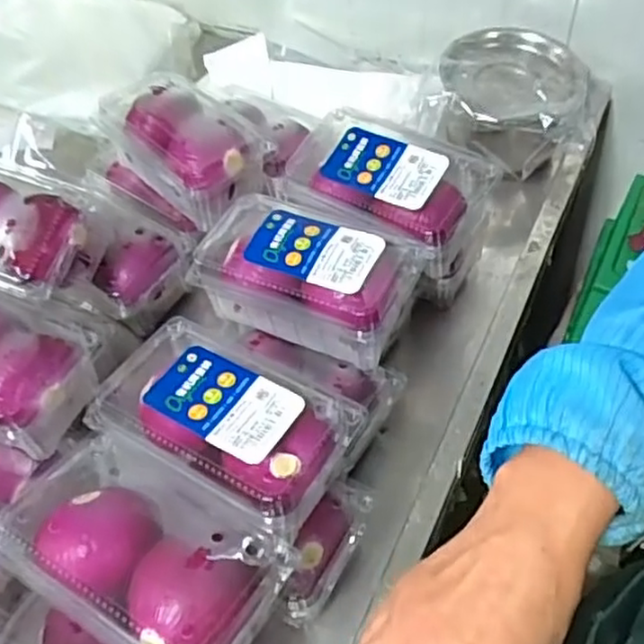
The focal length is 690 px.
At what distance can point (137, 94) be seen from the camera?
0.665 m

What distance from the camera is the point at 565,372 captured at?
34.7 cm

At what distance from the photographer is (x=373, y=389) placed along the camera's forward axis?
0.559m

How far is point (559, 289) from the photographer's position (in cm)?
101.2

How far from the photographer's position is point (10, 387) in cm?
49.0

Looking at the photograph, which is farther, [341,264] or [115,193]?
[115,193]

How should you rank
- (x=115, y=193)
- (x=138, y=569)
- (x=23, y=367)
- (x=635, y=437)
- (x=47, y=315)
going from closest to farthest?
1. (x=635, y=437)
2. (x=138, y=569)
3. (x=23, y=367)
4. (x=47, y=315)
5. (x=115, y=193)

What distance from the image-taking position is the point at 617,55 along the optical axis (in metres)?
0.747

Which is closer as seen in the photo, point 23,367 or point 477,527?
point 477,527

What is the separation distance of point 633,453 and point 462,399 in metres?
0.271

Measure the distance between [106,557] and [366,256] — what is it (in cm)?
27.3

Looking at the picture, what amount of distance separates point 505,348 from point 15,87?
2.218ft

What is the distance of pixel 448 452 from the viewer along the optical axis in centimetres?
56.3

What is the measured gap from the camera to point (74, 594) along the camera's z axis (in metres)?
0.400

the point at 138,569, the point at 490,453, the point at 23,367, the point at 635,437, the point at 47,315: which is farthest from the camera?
the point at 47,315

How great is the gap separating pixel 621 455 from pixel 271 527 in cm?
20.9

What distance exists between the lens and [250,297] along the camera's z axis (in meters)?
0.534

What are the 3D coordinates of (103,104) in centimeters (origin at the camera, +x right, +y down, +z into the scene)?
(-21.3, -21.2, 67.1)

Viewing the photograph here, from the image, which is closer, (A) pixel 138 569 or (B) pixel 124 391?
(A) pixel 138 569

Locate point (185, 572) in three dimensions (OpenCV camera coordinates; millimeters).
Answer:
(-79, 146, 400)

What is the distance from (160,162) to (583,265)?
2.093ft

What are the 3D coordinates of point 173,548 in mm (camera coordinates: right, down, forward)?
(-93, 141, 429)

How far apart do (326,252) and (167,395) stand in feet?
0.526
